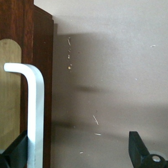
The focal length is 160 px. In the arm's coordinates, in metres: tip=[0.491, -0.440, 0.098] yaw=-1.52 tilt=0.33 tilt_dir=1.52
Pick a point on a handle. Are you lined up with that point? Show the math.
Handle: pixel (36, 109)
Going straight down, the gripper lands at: (107, 107)
Error right in the picture ≈ -0.024 m
Error up in the picture ≈ 0.034 m
Picture right, in the arm's axes = (cos(yaw), sin(yaw)) = (cos(-1.52), sin(-1.52)) = (0.051, -0.999)
Picture up, in the arm's axes = (-sin(yaw), cos(yaw)) = (0.999, 0.051)
Move = error right × picture right + error up × picture up = -0.024 × (0.051, -0.999) + 0.034 × (0.999, 0.051) = (0.033, 0.026) m
Goal = tip + move = (0.491, -0.440) + (0.033, 0.026) = (0.524, -0.414) m
Length of the move = √(0.033² + 0.026²) = 0.042 m
Lined up (within 0.02 m)? 0.042 ≥ 0.02, so no
